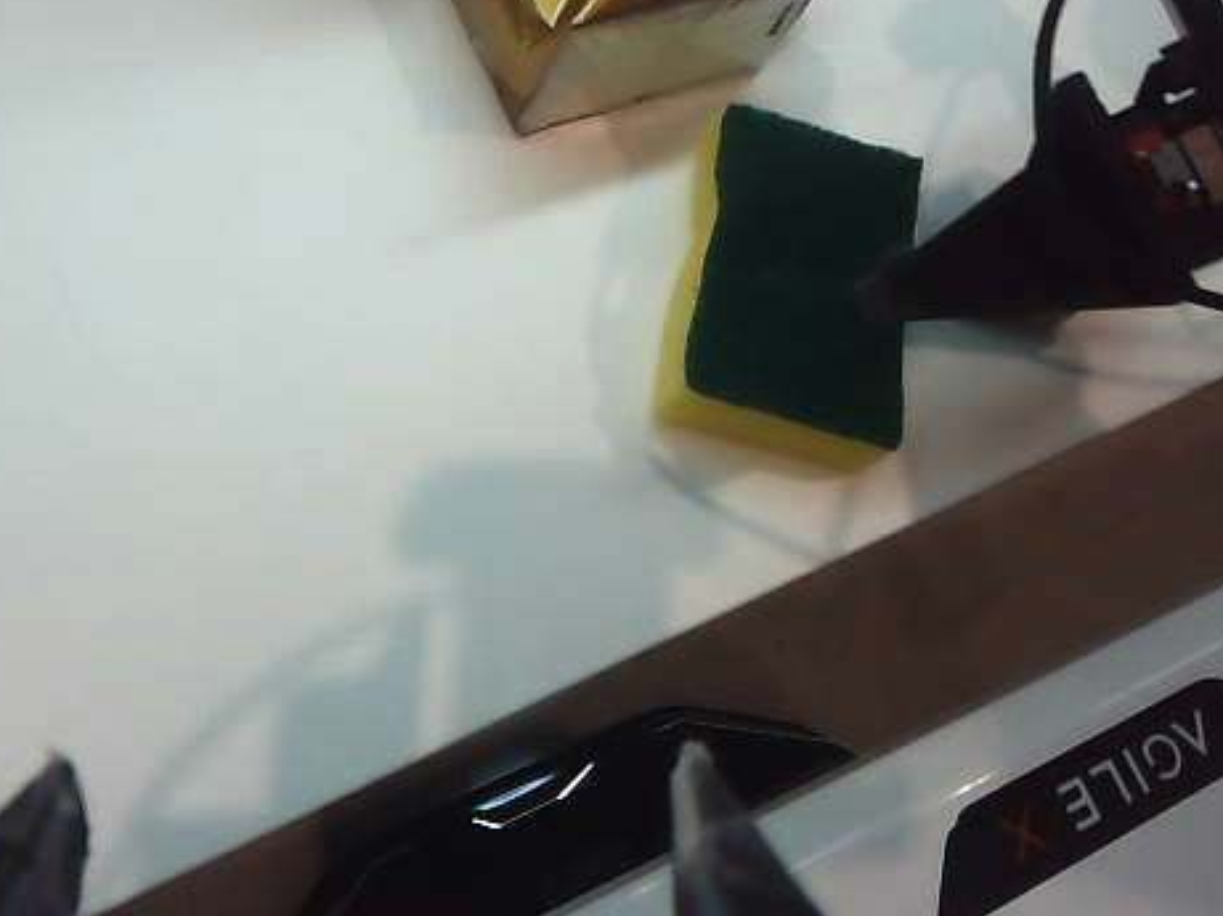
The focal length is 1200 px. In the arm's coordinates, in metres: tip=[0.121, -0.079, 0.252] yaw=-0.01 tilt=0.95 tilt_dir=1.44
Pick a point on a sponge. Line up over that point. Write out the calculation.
Sponge: at (791, 293)
Spot straight below the gripper: (299, 862)
Error right in the image: about 0.135 m
Error up in the image: about 0.162 m
Image right, in the arm's axes = (cos(yaw), sin(yaw)) = (cos(-0.01), sin(-0.01)) = (1.000, -0.010)
Image up, in the arm's axes = (-sin(yaw), cos(yaw)) = (0.010, 1.000)
Move = error right * image right + error up * image up = 0.135 * (1.000, -0.010) + 0.162 * (0.010, 1.000) = (0.137, 0.161) m
New position = tip + move = (0.121, -0.079) + (0.137, 0.161) = (0.258, 0.082) m
Length of the move = sqrt(0.137^2 + 0.161^2) = 0.211 m
Lined up to begin with (within 0.02 m)? 0.211 >= 0.02, so no
